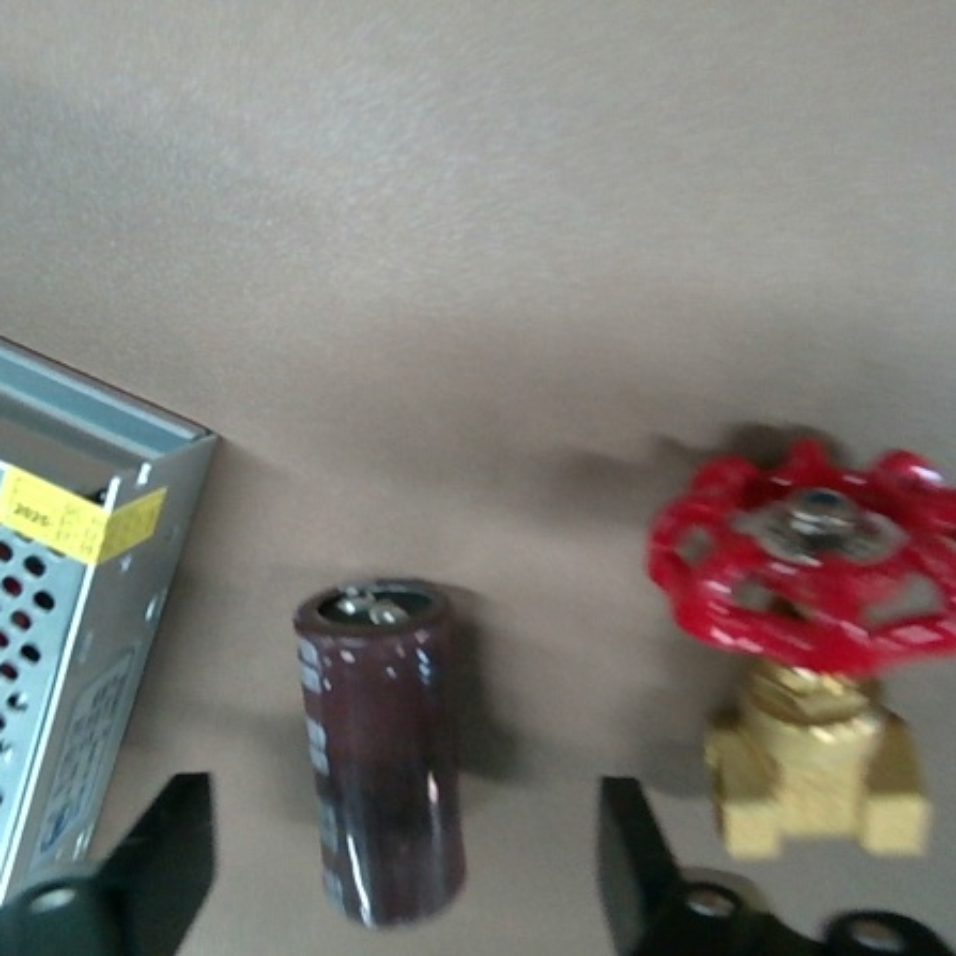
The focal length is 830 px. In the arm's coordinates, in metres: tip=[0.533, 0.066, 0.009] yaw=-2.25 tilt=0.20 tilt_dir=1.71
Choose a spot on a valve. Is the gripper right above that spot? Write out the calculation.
Valve: at (828, 621)
Spot straight below the gripper: (403, 835)
Gap right in the picture ≈ 0.067 m
Gap up in the picture ≈ 0.059 m
Picture right, in the arm's axes = (cos(yaw), sin(yaw)) = (cos(-2.25), sin(-2.25)) = (-0.628, -0.778)
Picture up, in the arm's axes = (-sin(yaw), cos(yaw)) = (0.778, -0.628)
Move = gap right × picture right + gap up × picture up = 0.067 × (-0.628, -0.778) + 0.059 × (0.778, -0.628) = (0.004, -0.089) m
New position = tip + move = (0.533, 0.066) + (0.004, -0.089) = (0.537, -0.023) m
Distance to move = √(0.004² + (-0.089)²) = 0.089 m
Lined up (within 0.02 m)? 0.089 ≥ 0.02, so no
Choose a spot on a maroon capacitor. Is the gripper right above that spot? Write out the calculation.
Maroon capacitor: at (381, 749)
Spot straight below the gripper: (403, 835)
Gap right in the picture ≈ -0.002 m
Gap up in the picture ≈ 0.023 m
Picture right, in the arm's axes = (cos(yaw), sin(yaw)) = (cos(-2.25), sin(-2.25)) = (-0.628, -0.778)
Picture up, in the arm's axes = (-sin(yaw), cos(yaw)) = (0.778, -0.628)
Move = gap right × picture right + gap up × picture up = -0.002 × (-0.628, -0.778) + 0.023 × (0.778, -0.628) = (0.019, -0.013) m
New position = tip + move = (0.533, 0.066) + (0.019, -0.013) = (0.552, 0.053) m
Distance to move = √(0.019² + (-0.013)²) = 0.023 m
Lined up (within 0.02 m)? 0.023 ≥ 0.02, so no
